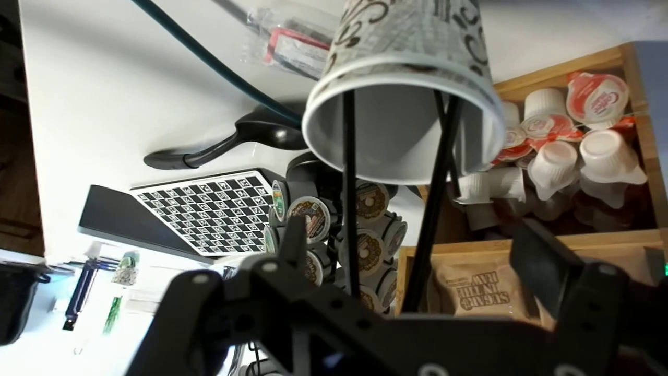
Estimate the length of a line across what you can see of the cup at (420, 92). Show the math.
True size ≈ 7.4 cm
Opposite edges: (310, 92), (495, 92)
Size in the image = 495 − 310 = 185 px
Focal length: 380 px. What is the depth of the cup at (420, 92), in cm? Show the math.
Distance = focal length × true size ÷ size in the image = 380 × 7.4 ÷ 185 = 15.2 cm
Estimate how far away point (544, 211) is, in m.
0.362
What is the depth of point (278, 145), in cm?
40.2
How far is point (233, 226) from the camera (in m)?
0.659
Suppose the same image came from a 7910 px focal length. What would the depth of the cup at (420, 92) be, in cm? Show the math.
Distance = focal length × true size ÷ size in the image = 7910 × 7.4 ÷ 185 = 316.4 cm
